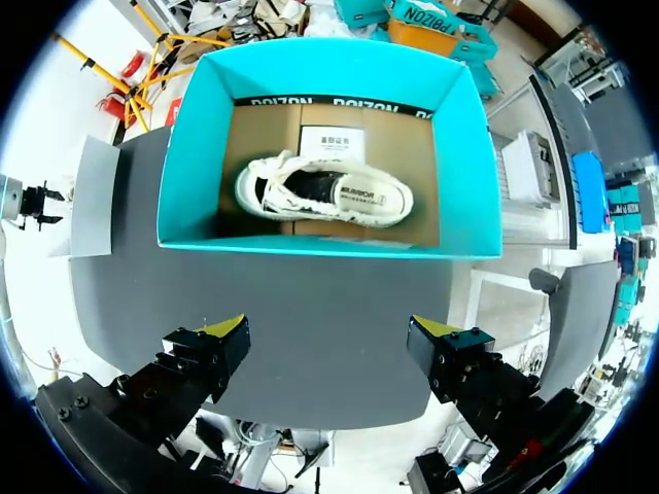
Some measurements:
If I'm looking through this camera, how far away is the point at column 354, row 164 in inches? 10.2
Depth comparison between the point at column 463, row 105 and the point at column 224, row 175: which is farther? point at column 224, row 175
Depth to the point at column 418, row 137, please. In inches, please. 13.4
